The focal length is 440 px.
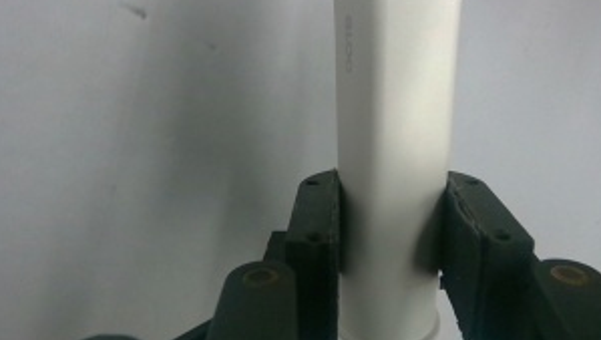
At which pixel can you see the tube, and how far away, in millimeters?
(392, 143), 77 millimeters

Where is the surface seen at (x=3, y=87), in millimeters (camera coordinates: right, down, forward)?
(-61, -17, 98)

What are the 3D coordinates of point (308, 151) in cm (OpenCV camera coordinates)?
(0.3, -0.5, 13.4)

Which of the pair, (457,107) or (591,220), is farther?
(591,220)

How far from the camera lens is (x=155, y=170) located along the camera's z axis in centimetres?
11.5

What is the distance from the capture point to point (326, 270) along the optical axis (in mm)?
72

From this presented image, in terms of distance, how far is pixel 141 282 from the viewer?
4.72 inches

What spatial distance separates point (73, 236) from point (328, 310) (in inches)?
2.76

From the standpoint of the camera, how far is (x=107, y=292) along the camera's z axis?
117 millimetres

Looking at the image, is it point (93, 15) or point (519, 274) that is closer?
point (519, 274)

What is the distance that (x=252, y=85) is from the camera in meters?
0.122

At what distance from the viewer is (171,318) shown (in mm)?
126

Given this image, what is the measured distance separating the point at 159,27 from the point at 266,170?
46 millimetres

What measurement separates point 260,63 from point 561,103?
0.485 ft

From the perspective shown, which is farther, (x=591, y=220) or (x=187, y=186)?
(x=591, y=220)

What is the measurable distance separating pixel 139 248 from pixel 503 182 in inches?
5.75

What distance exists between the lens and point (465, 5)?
0.150 metres

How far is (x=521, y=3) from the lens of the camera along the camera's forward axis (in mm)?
163
